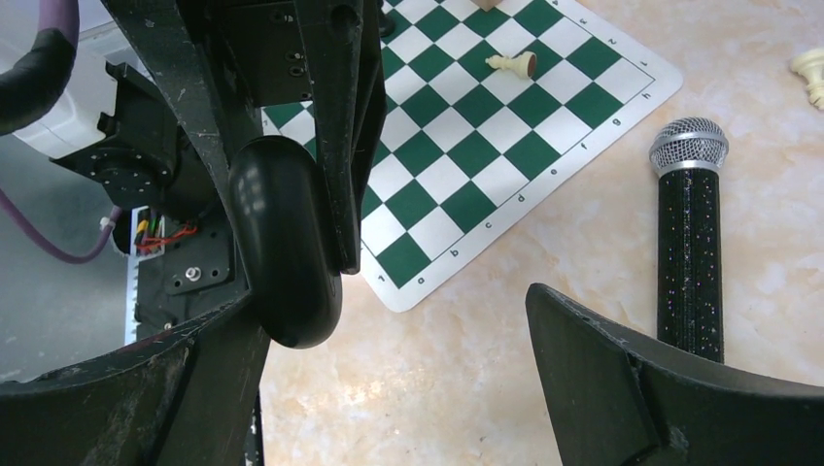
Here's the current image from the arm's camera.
> If each half of the frame held a separate inventory, which half's inventory, left or right, would contain the black microphone?
right
> After a pan to centre the black microphone that goes twice as far as needed, on which side of centre does the black microphone end up, right or left?
left
